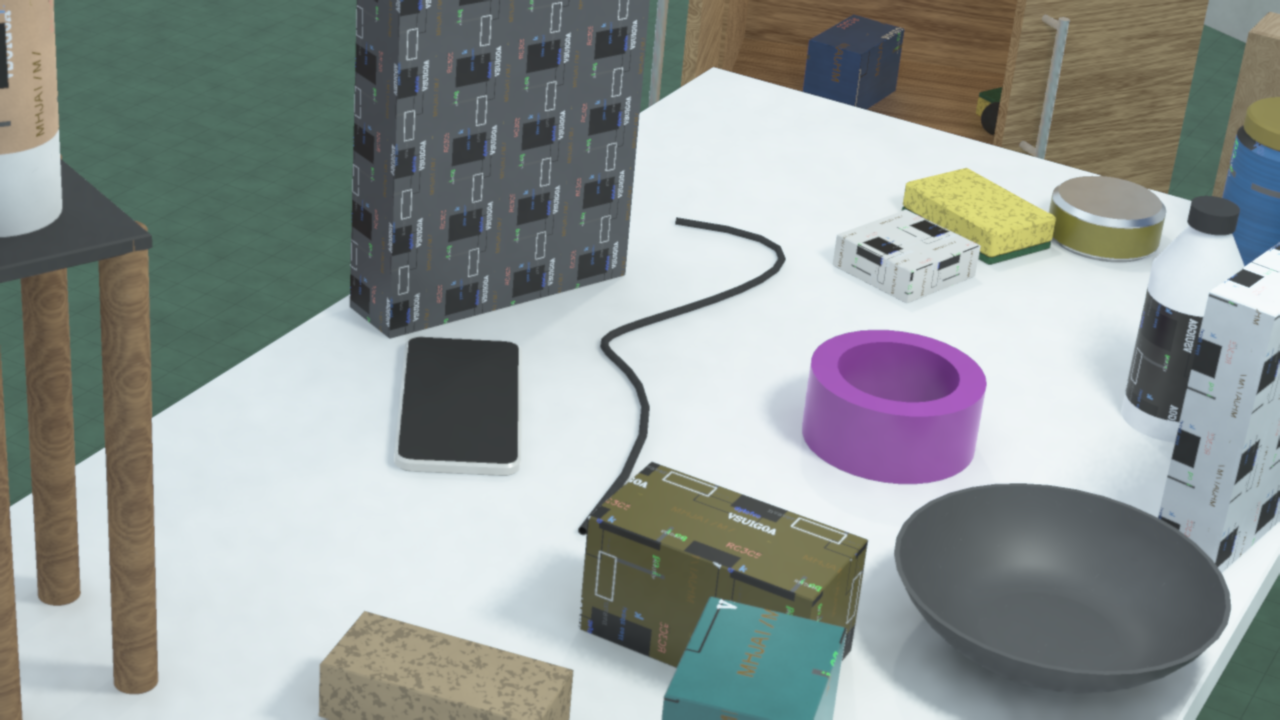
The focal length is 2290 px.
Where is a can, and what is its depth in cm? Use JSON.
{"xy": [1107, 218], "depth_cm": 167.3}
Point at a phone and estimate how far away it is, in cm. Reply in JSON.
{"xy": [460, 407], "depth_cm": 141.0}
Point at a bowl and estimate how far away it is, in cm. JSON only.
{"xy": [1061, 586], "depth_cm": 129.7}
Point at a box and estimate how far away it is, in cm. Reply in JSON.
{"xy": [703, 555], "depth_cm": 117.1}
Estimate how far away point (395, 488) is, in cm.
133.9
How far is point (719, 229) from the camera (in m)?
1.676
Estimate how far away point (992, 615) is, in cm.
126.7
